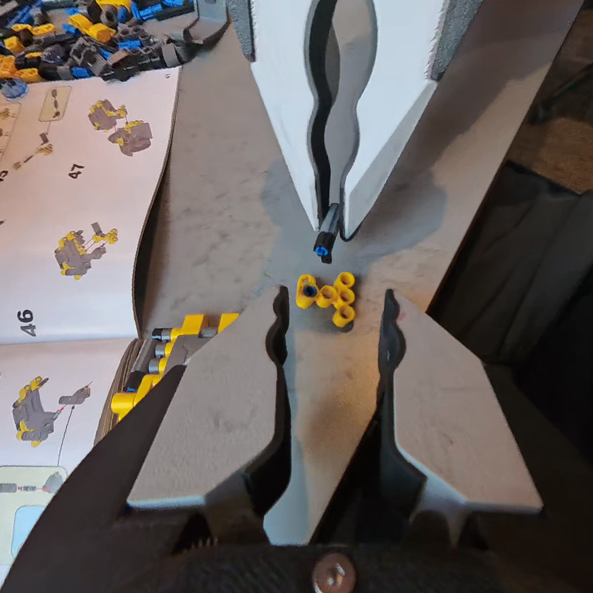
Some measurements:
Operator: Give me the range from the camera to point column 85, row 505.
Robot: It's about 0.064 metres away.
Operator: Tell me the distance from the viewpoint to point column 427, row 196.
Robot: Its depth is about 0.180 metres.
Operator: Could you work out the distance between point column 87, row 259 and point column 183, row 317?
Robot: I'd say 0.053 metres.
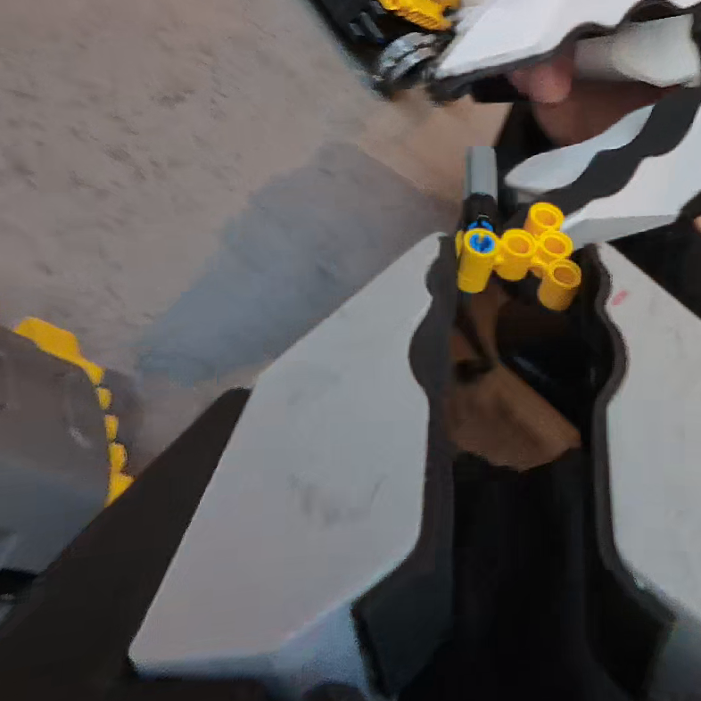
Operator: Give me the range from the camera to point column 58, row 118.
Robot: It's about 0.201 metres away.
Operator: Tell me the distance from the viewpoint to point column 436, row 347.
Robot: Its depth is about 0.104 metres.
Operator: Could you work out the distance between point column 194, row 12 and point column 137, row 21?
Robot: I'd say 0.038 metres.
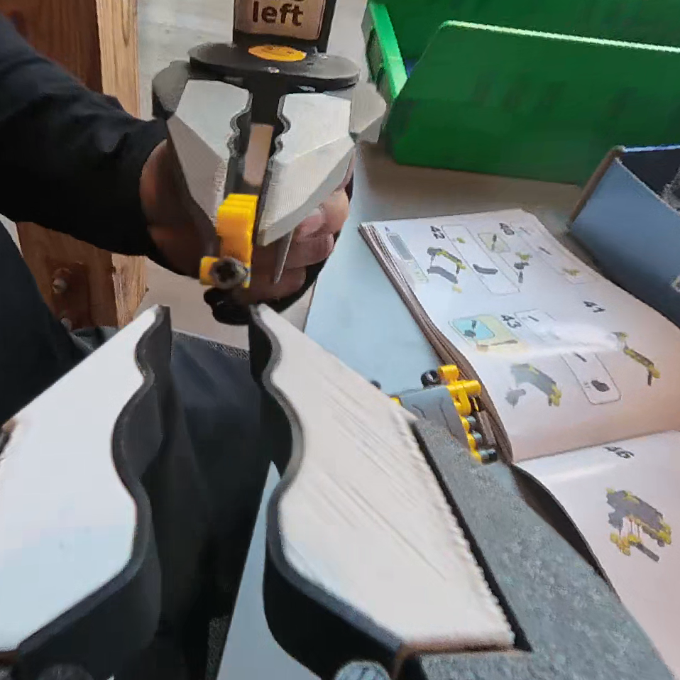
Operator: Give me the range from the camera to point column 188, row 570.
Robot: It's about 0.244 metres away.
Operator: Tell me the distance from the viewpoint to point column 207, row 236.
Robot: Its depth is about 0.161 metres.
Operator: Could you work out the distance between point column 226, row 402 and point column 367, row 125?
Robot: I'd say 0.232 metres.
